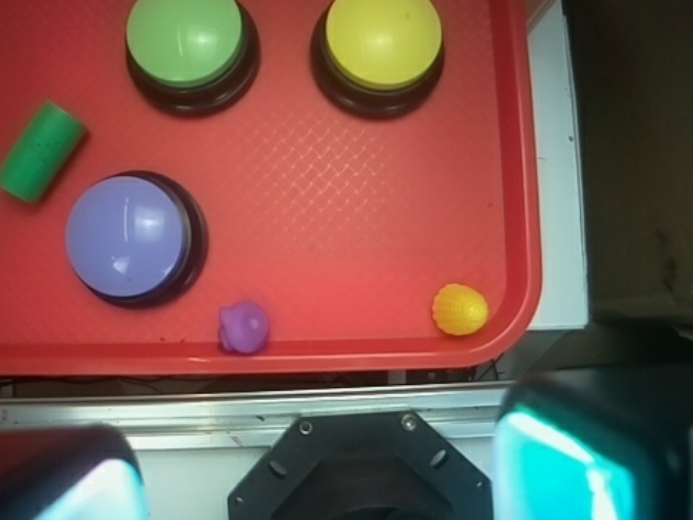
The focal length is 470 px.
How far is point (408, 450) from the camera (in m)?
0.269
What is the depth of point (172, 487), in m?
0.292
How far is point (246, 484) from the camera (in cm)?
26.8
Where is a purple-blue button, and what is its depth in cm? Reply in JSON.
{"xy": [133, 238], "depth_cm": 27.7}
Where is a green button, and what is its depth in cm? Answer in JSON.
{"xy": [185, 33], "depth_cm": 27.8}
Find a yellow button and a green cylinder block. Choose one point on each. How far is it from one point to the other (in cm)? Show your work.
Yellow button: pixel (381, 39), depth ~ 28.0 cm
Green cylinder block: pixel (40, 153), depth ~ 28.5 cm
Difference across the image ~ 22.1 cm
Depth difference = 28.5 - 28.0 = 0.5 cm
Total distance = sqrt(difference across the image**2 + depth difference**2) = sqrt(22.1**2 + 0.5**2) = 22.1 cm
